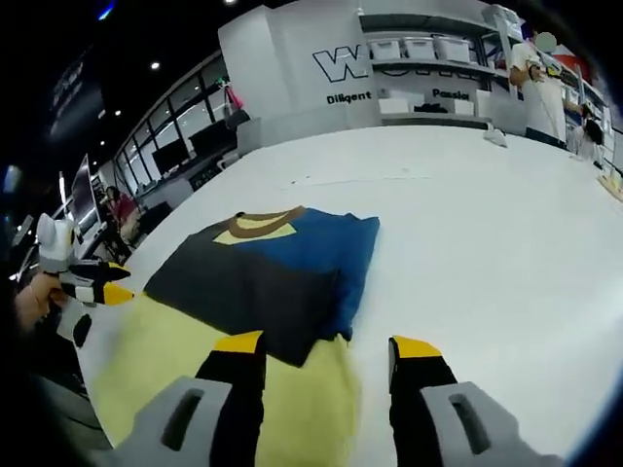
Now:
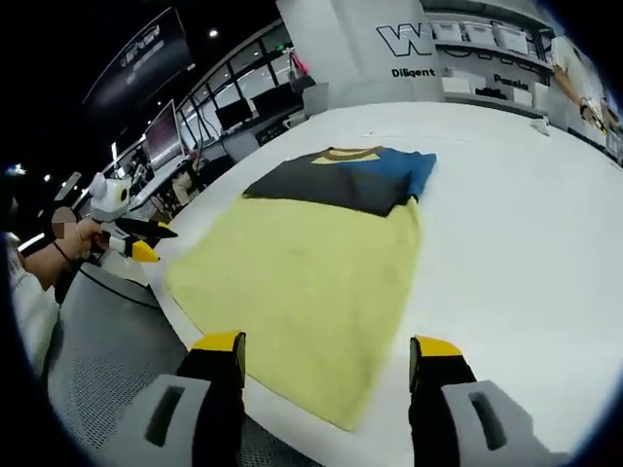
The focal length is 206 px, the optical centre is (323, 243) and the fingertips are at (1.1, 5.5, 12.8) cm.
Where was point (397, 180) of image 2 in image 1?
[316, 282]
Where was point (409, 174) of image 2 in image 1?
[336, 273]
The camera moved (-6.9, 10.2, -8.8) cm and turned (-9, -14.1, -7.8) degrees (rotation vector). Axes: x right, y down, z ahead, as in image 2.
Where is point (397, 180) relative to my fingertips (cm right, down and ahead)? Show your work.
Same point in image 1: (316, 282)
Lens distortion: too large to triangulate
Depth ≈ 27.4 cm
Right of the camera ≈ 10.7 cm
Down from the camera ≈ -9.2 cm
From the fingertips = (right, down, depth) − fingertips = (10.7, -9.2, 27.4) − (1.1, 5.5, 12.8) = (9.6, -14.7, 14.6) cm
Would the fingertips close on that exact spot? no
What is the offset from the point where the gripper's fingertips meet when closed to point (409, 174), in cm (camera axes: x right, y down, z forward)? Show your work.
Same point in image 1: (336, 273)
Lens distortion: too large to triangulate
Depth ≈ 27.1 cm
Right of the camera ≈ 12.6 cm
Down from the camera ≈ -10.1 cm
From the fingertips = (right, down, depth) − fingertips = (12.6, -10.1, 27.1) − (1.1, 5.5, 12.8) = (11.5, -15.6, 14.3) cm
Would the fingertips close on that exact spot? no
